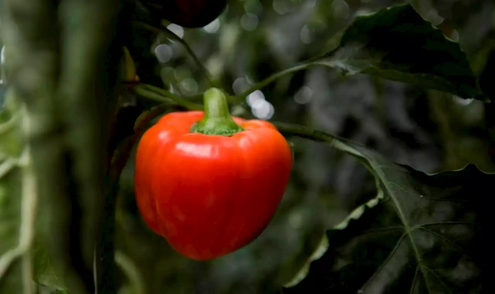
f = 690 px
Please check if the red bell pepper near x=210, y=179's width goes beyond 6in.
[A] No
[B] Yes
[A]
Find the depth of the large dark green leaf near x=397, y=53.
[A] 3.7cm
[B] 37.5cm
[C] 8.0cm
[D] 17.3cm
[B]
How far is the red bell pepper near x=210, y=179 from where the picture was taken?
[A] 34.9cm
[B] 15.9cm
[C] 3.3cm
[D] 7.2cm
[A]
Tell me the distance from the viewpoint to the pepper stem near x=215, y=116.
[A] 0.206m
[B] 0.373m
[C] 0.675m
[B]
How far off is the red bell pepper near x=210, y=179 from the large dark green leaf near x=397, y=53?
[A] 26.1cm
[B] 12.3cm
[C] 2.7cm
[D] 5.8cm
[B]
